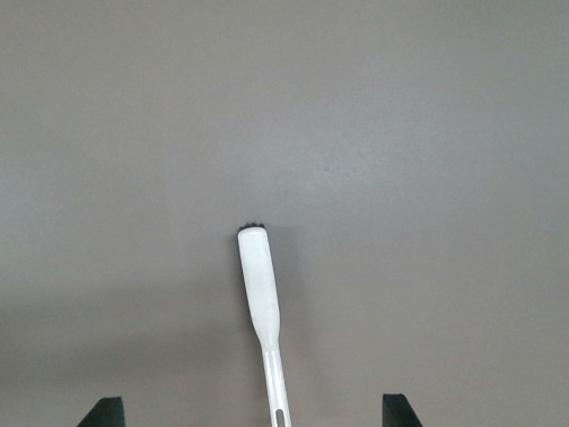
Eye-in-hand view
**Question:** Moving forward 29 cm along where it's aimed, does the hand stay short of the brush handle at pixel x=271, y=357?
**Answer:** yes

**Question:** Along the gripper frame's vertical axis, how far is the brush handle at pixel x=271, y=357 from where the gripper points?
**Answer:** down by 14.1 cm

